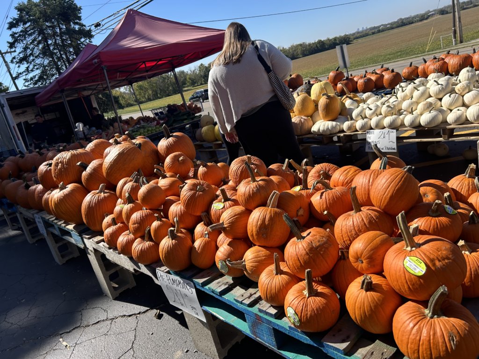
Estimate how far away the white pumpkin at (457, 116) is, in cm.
398.4
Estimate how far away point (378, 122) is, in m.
4.600
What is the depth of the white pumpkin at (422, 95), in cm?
468.4
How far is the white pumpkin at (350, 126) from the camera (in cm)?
492.6
